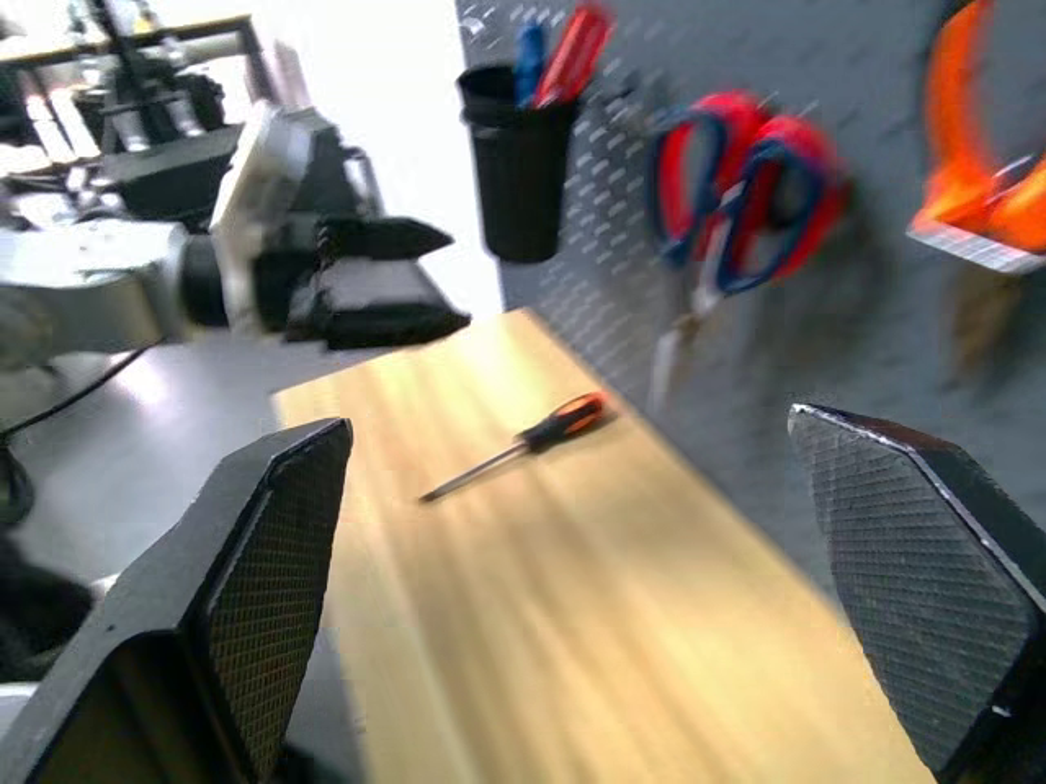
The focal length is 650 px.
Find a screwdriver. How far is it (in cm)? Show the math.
Pixel: (576, 417)
Edges: (440, 485), (605, 403)
Size in pixels = √((605 - 440)² + (485 - 403)²) = 184 px
Actual size ≈ 15.5 cm
Depth = focal length × actual size / size in pixels = 650 × 15.5 / 184 = 54.8 cm
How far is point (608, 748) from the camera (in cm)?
33.7
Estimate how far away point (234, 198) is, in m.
0.294
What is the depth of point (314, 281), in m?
0.332
